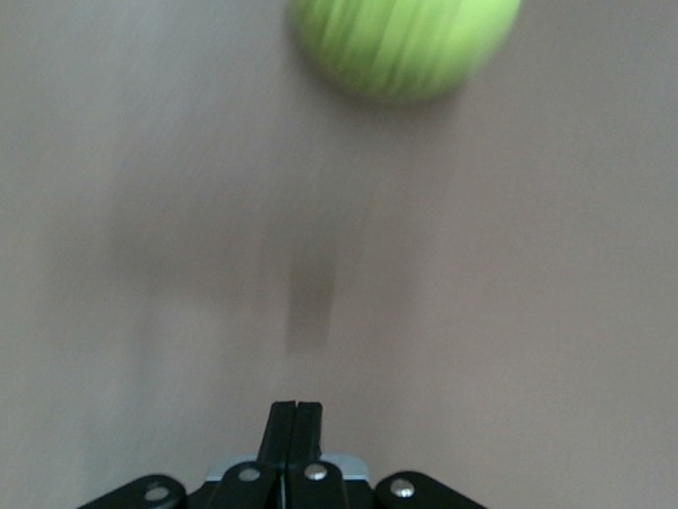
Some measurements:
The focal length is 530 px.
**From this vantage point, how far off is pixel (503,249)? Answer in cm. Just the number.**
20.5

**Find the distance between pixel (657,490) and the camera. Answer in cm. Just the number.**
24.2

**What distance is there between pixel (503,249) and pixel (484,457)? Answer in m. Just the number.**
0.086

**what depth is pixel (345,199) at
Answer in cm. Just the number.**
18.7

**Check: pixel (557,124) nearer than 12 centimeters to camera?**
No.

